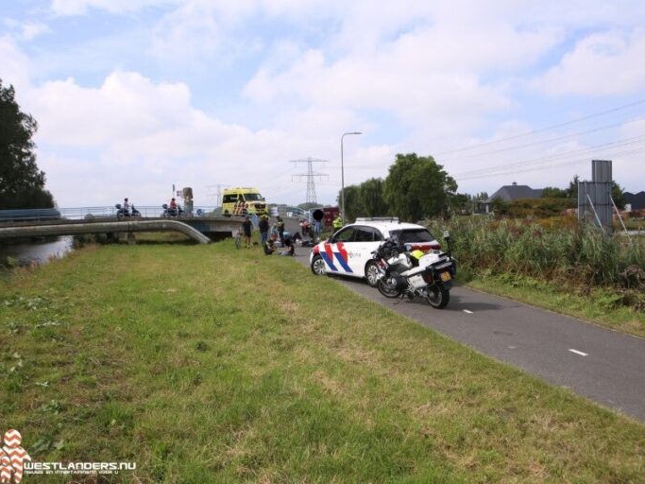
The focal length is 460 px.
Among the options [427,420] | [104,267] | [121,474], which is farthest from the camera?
[104,267]

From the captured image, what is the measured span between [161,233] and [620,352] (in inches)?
1442

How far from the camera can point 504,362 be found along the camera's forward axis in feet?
18.4

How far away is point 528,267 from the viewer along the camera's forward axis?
35.5 feet

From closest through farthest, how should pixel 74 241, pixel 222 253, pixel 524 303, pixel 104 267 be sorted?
pixel 524 303, pixel 104 267, pixel 222 253, pixel 74 241

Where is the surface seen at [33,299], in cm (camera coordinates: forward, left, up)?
(926, 574, -114)

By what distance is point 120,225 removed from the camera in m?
31.1

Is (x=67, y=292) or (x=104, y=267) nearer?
(x=67, y=292)

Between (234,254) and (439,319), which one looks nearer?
(439,319)

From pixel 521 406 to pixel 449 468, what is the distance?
1.38 metres

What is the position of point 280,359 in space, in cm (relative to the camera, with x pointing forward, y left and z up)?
(557, 50, -143)

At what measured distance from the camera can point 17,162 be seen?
47440 mm

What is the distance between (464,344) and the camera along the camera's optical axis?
6422 mm

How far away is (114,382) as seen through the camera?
4767 millimetres

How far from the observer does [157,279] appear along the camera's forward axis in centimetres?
1249

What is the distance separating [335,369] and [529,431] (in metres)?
2.15

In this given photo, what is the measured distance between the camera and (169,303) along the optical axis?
871 cm

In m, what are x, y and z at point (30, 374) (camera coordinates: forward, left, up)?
(4.86, 3.04, -1.38)

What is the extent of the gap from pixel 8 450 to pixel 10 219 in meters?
37.9

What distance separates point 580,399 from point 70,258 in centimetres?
2305

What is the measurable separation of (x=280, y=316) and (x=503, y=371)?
3835 mm

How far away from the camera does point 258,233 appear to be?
2879cm

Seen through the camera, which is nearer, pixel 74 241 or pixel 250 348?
pixel 250 348
